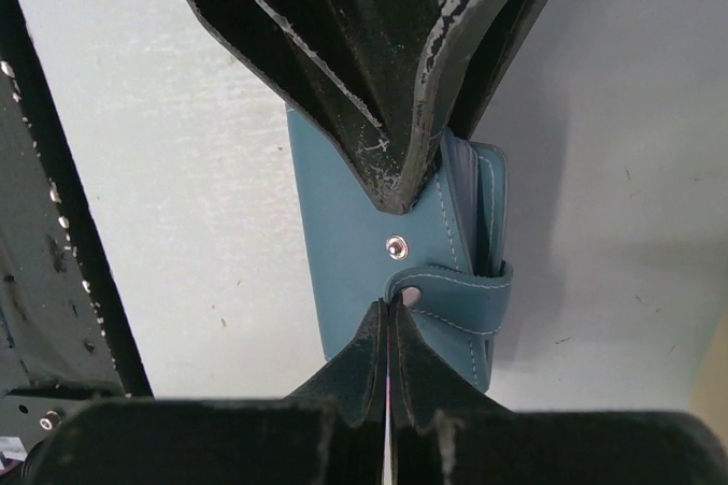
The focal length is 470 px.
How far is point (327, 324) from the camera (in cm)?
17.4
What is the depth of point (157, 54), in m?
0.177
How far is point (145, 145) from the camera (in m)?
0.194
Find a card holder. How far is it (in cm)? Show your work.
Location: (422, 255)
Opposite edges: (305, 239), (510, 267)
Size in pixels = sqrt((510 - 305)^2 + (267 - 239)^2) = 207 px
Real size ≈ 7.0 cm
Depth = focal length * real size / size in pixels = 470 * 7.0 / 207 = 15.9 cm
